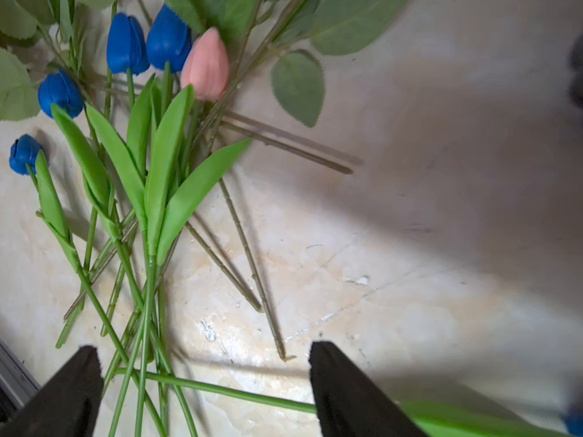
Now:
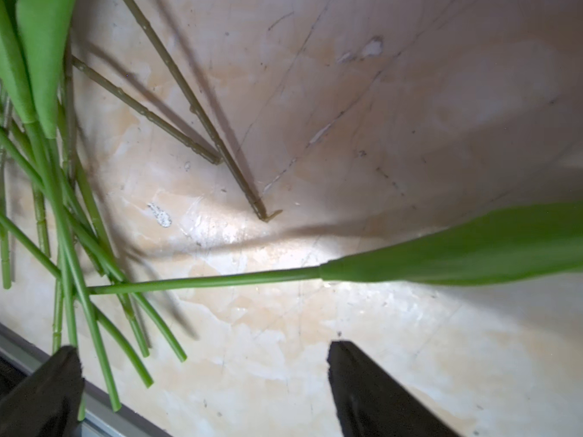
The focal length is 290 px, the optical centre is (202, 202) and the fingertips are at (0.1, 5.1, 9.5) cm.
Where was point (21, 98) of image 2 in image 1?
[153, 241]
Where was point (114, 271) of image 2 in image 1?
[165, 363]
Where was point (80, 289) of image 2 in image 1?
[135, 370]
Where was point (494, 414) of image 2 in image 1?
out of view
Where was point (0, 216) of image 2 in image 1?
[90, 295]
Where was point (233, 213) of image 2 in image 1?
[262, 348]
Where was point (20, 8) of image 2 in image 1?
[173, 198]
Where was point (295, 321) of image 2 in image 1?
out of view
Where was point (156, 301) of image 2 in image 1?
[187, 397]
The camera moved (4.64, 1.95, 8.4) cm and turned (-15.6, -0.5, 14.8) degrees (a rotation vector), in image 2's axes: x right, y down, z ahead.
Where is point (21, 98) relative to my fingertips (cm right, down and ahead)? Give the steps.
Match in image 1: (153, 241)
Lens distortion: small
Without the rotation = (153, 241) rotated by (15.6, 0.5, -14.8) degrees = (157, 173)
Disparity in x = 157 − 21 = 136 px
Pixels from centre = 157 − 202 = -45 px
Depth = (focal length × move right − pixels from centre × move ahead) ÷ disparity = (290 × 4.64 − (-45) × 8.4) ÷ 136 = (1345.6 − (-378)) ÷ 136 = 1723.6 ÷ 136 = 12.7 cm
Right of the camera ≈ -8.0 cm
Down from the camera ≈ -4.3 cm
From the fingertips = (right, down, depth) − fingertips = (-8.0, -4.3, 12.7) − (0.1, 5.1, 9.5) = (-8.1, -9.4, 3.2) cm
If I closed now, would that point be between the fingertips? no
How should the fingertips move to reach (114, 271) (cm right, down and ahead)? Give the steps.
Match in image 1: (165, 363)
Lens distortion: small
Without the rotation = (165, 363) rotated by (15.6, 0.5, -14.8) degrees = (200, 275)
Disparity in x = 200 − 114 = 86 px
Pixels from centre = 200 − 202 = -2 px
Depth = (focal length × move right − pixels from centre × move ahead) ÷ disparity = (290 × 4.64 − (-2) × 8.4) ÷ 86 = (1345.6 − (-16.8)) ÷ 86 = 1362.4 ÷ 86 = 15.8 cm
Right of the camera ≈ -4.9 cm
Down from the camera ≈ 3.6 cm
From the fingertips = (right, down, depth) − fingertips = (-4.9, 3.6, 15.8) − (0.1, 5.1, 9.5) = (-5.0, -1.5, 6.3) cm
If I closed now, would that point be between the fingertips? no
